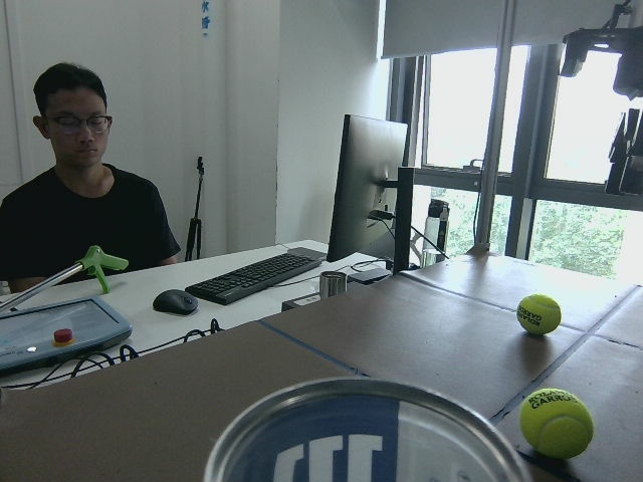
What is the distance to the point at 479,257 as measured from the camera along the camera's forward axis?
1.269 meters

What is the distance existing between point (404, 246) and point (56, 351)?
0.820 meters

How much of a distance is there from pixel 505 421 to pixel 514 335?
263 mm

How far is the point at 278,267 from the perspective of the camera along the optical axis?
133.3cm

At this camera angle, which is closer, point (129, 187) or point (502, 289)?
point (502, 289)

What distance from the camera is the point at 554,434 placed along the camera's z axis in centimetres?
45.6

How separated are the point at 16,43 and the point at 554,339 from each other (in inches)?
92.41

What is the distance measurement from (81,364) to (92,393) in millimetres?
251

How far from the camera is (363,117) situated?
1036 mm

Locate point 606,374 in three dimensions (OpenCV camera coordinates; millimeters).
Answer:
(399, 183, 654)

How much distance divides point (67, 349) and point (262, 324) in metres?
0.336

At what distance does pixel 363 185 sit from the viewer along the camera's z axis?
3.632 feet

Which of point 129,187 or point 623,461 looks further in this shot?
point 129,187

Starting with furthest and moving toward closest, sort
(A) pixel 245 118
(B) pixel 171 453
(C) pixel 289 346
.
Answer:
1. (A) pixel 245 118
2. (C) pixel 289 346
3. (B) pixel 171 453

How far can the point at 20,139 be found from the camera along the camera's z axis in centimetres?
208.4

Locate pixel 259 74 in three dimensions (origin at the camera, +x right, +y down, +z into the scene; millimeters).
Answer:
(-308, -836, 2311)

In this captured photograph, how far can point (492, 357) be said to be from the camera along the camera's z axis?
27.06 inches

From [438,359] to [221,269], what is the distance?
0.798 metres

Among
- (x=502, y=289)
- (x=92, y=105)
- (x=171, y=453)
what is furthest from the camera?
(x=92, y=105)

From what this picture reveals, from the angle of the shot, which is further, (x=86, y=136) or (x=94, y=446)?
(x=86, y=136)

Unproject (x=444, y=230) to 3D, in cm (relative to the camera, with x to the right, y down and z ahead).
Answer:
(36.3, -3.9, 138.4)

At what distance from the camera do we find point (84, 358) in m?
0.787

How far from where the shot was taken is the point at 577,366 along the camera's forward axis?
67.4 cm
